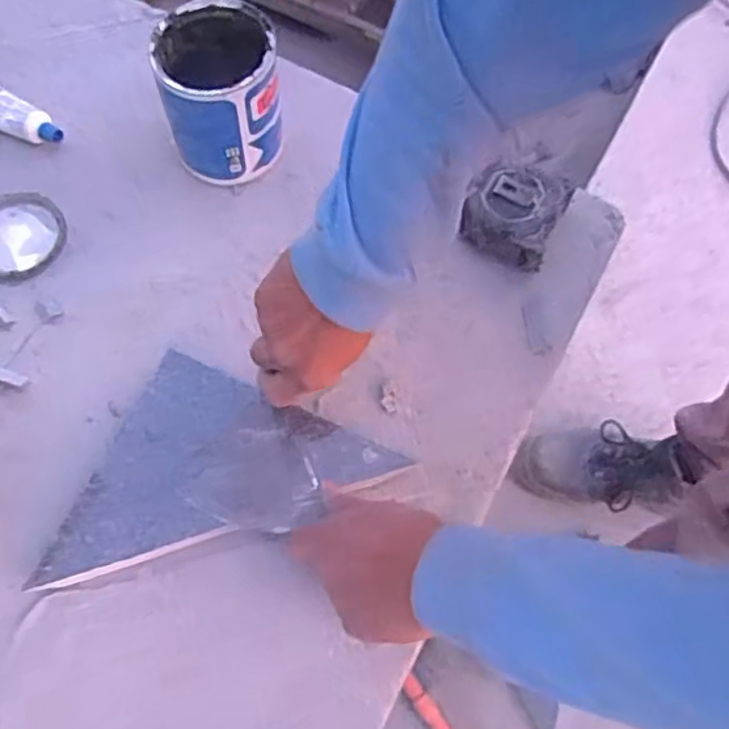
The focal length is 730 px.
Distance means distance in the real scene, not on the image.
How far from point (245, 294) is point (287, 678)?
304 mm

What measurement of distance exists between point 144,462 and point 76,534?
0.234 feet

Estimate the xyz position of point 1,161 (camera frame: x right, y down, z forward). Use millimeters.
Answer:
(-349, -194, 660)

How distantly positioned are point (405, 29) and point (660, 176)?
1.164 metres

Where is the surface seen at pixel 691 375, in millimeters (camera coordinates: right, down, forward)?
(514, 16, 1242)

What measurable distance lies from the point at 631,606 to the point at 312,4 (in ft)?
5.372

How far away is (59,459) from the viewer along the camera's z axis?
56.4 centimetres

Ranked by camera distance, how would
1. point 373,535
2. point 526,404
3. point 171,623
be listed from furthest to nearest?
1. point 526,404
2. point 171,623
3. point 373,535

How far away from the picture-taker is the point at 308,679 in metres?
0.521

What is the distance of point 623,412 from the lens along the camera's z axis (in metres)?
1.214

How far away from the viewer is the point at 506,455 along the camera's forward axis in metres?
0.582

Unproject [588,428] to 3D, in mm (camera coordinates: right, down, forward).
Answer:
(333, 96, 1170)

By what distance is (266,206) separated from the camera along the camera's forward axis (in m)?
0.661

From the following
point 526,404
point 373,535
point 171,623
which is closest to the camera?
point 373,535

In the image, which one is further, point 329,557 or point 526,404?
point 526,404

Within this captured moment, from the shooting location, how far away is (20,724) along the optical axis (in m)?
0.500

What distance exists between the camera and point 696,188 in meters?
1.378

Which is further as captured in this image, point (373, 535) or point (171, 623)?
point (171, 623)

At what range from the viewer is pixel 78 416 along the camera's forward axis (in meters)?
0.575

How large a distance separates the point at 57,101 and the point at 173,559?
18.26 inches

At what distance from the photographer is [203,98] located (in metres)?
0.555

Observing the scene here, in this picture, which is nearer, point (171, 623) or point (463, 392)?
point (171, 623)

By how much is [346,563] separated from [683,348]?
964 mm
